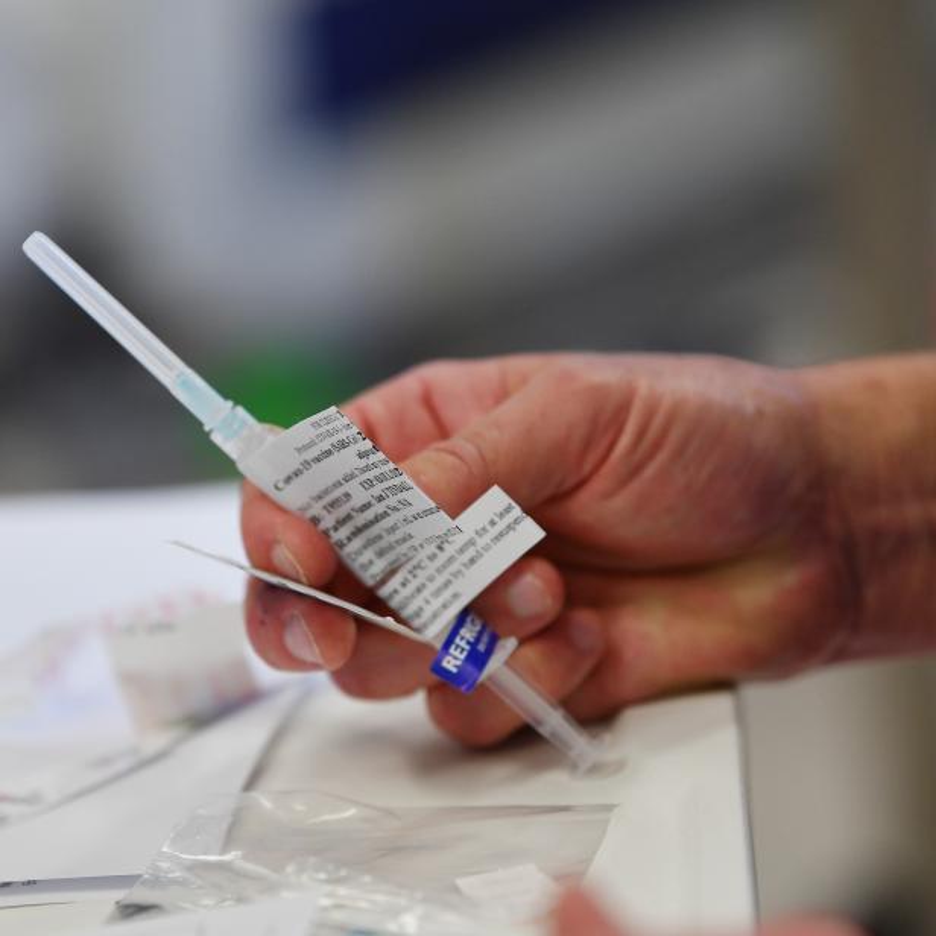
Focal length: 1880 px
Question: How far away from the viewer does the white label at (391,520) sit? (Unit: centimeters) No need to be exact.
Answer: That's 35 centimeters.

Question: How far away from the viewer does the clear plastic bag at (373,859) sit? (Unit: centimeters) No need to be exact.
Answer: That's 34 centimeters.

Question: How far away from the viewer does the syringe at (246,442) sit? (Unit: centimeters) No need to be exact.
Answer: That's 34 centimeters.

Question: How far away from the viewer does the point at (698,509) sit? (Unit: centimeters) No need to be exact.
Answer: That's 42 centimeters.

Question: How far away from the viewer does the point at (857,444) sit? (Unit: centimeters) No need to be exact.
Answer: That's 46 centimeters.

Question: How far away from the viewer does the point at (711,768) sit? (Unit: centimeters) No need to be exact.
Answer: That's 36 centimeters.

